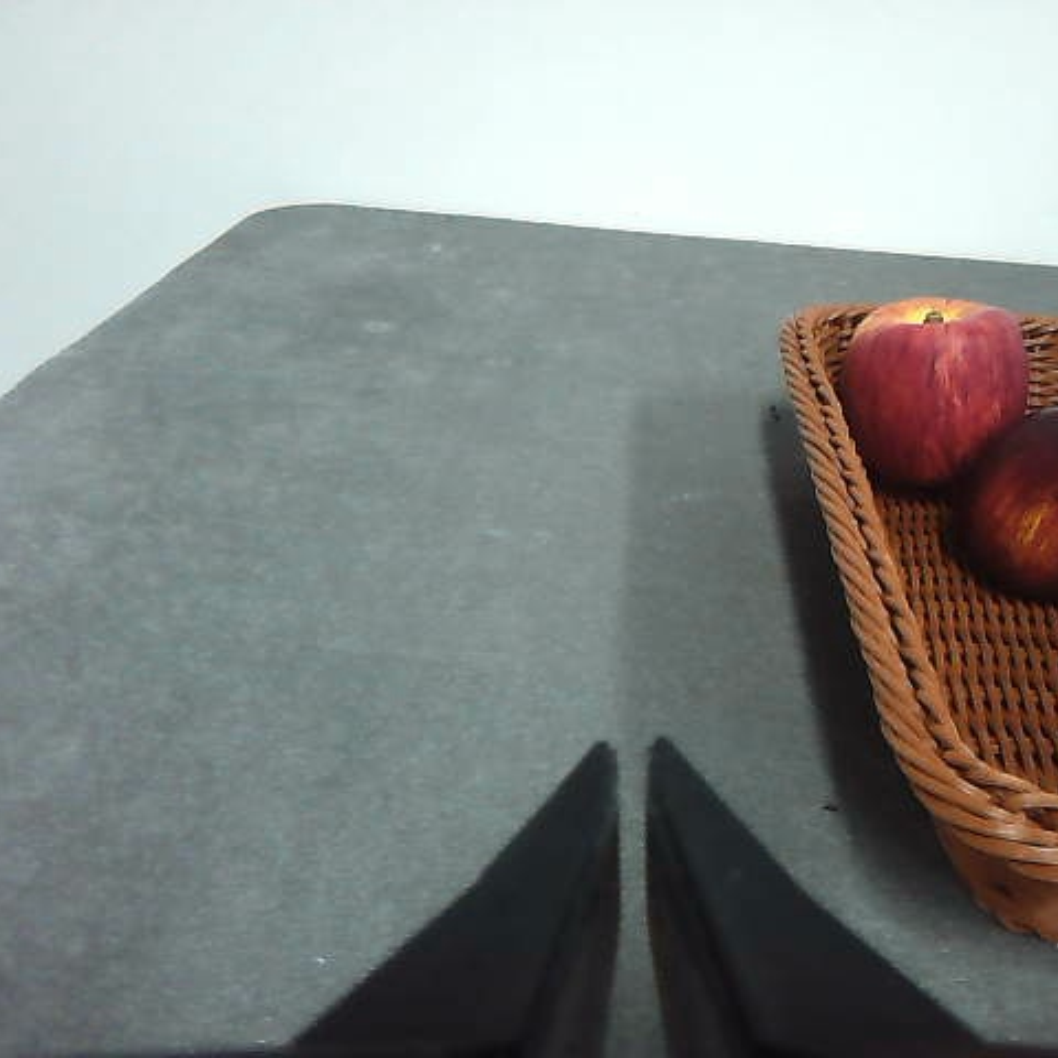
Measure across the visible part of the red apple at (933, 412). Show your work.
Actual size ≈ 7.2 cm
Endpoints: (933, 298), (933, 483)
Size in the image = 483 - 298 = 185 px
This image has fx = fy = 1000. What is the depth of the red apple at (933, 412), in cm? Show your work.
Distance = focal length * actual size / size in the image = 1000 * 7.2 / 185 = 38.9 cm
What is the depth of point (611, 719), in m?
0.298
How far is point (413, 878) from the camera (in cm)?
24.6
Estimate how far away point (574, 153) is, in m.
0.686
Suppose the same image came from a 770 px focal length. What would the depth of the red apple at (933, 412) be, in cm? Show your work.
Distance = focal length * actual size / size in the image = 770 * 7.2 / 185 = 30.0 cm
